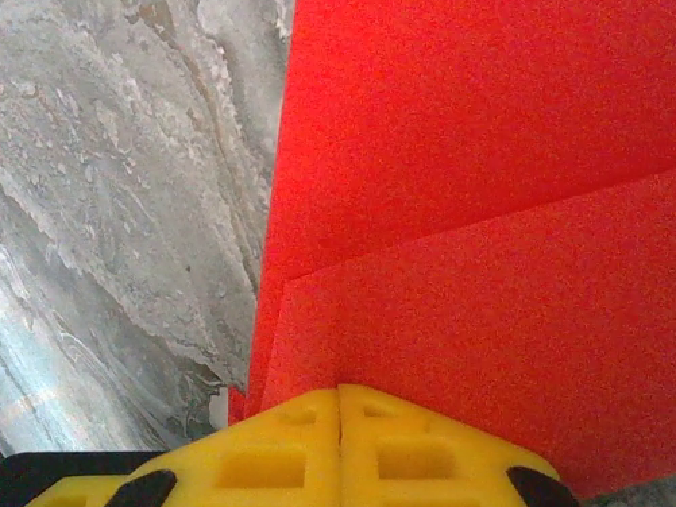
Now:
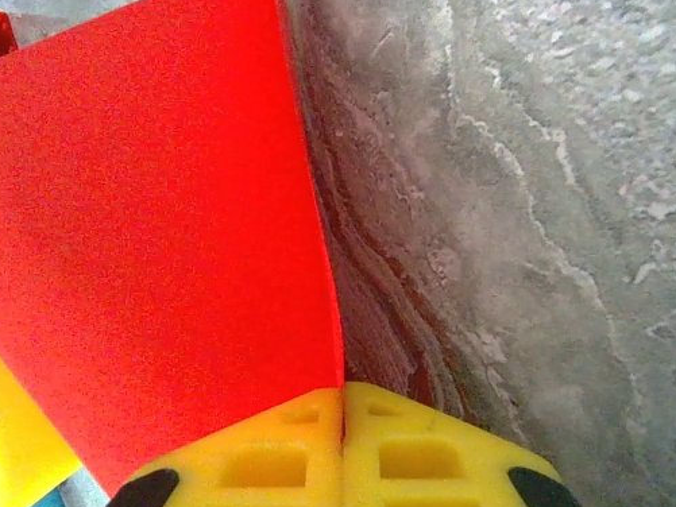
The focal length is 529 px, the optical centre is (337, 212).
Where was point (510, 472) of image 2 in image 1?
on the gripper
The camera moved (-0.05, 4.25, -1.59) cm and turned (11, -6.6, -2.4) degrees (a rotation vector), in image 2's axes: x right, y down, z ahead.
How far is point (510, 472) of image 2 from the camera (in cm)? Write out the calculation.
In image 1: it moves with the camera, so can't triangulate
Depth by eye ~ 6.2 cm
